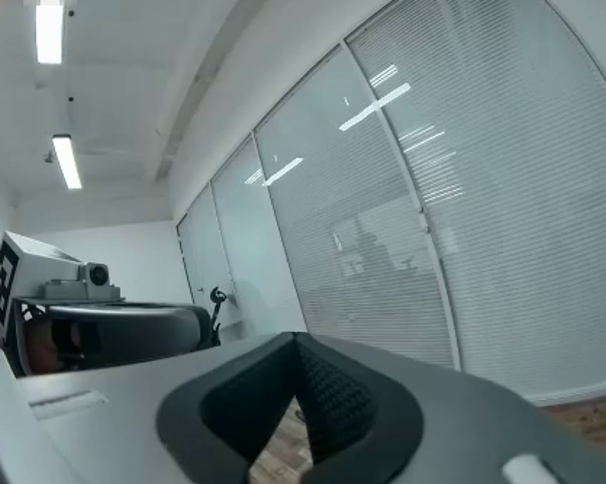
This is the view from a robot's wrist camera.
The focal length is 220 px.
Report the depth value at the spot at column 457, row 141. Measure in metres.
I'd say 0.881 m.
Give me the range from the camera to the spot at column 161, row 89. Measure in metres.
That's 2.190 m.
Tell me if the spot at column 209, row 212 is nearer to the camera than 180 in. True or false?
true
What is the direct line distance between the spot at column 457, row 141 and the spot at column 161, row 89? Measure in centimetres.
Best guess: 329.3 cm.
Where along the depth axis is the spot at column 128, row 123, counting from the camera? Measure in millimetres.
Looks like 2455 mm.
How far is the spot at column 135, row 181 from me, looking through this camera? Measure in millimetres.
3804 mm or so.
